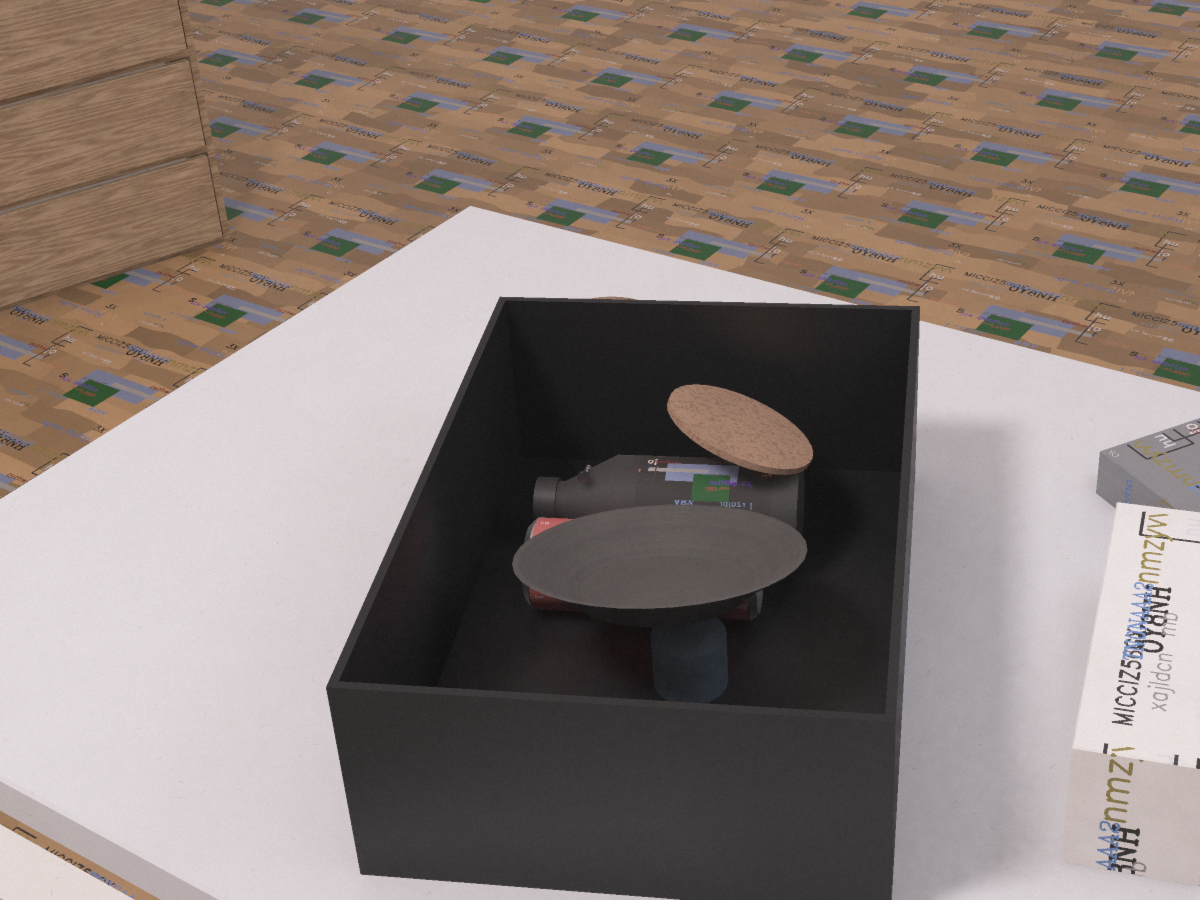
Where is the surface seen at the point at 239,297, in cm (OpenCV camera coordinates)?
(-53.9, -22.8, 283.6)

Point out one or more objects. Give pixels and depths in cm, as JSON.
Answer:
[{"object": "coaster", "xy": [740, 429], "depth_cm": 111.0}, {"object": "cylinder", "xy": [690, 661], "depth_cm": 101.0}]

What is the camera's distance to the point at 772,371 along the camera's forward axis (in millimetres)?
1179

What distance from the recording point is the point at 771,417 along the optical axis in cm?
114.2

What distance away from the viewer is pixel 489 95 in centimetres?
344.5

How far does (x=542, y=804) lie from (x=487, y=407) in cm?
32.2

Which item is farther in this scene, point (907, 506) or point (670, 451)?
point (670, 451)

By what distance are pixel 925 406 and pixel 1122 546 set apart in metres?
0.287

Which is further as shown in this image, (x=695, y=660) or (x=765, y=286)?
(x=765, y=286)

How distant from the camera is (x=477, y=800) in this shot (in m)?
0.898

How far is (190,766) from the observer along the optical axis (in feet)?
3.331

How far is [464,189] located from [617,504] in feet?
6.780

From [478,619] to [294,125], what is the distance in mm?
2429

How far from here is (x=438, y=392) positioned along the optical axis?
4.364 feet

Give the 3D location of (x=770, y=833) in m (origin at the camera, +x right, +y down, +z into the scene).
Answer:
(0.079, 0.177, 0.878)

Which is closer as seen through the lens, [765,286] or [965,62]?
[765,286]

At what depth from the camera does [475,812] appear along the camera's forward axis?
0.902 meters

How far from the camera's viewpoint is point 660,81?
3448 millimetres
